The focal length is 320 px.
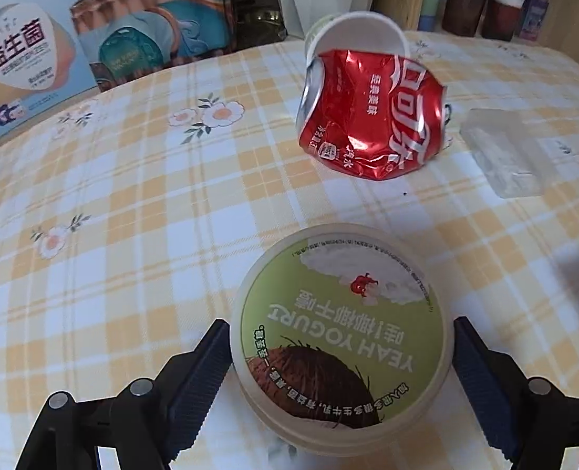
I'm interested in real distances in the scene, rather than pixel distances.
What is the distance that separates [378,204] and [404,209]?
1.7cm

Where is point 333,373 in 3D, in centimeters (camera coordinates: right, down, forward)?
(1.3, 4.4, 9.5)

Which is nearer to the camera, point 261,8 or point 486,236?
point 486,236

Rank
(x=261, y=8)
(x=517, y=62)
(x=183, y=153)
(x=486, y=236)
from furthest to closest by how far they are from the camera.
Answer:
(x=261, y=8)
(x=517, y=62)
(x=183, y=153)
(x=486, y=236)

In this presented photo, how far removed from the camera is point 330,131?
0.197 m

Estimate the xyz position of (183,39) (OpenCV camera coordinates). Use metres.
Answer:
(-0.138, -0.233, 0.327)

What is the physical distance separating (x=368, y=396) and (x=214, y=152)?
0.202 meters

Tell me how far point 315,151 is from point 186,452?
0.191m

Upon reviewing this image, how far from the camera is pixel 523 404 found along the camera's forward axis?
0.189ft

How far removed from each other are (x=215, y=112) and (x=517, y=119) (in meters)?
0.294

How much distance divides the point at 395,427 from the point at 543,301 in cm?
14.1

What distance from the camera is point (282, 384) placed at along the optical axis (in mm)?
94

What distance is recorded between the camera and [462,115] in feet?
0.826

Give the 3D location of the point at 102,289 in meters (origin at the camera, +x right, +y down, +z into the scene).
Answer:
(-0.120, 0.033, 0.179)

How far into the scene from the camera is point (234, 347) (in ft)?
0.337

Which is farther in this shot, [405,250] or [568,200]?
[568,200]

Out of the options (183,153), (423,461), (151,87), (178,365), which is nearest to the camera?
(178,365)

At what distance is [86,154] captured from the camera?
0.844 feet

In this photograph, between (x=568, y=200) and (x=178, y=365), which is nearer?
(x=178, y=365)

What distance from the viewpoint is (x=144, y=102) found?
11.58 inches

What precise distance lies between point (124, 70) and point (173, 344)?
356 mm

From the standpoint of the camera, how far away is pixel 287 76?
0.968 ft

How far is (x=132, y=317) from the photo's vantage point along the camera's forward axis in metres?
0.167
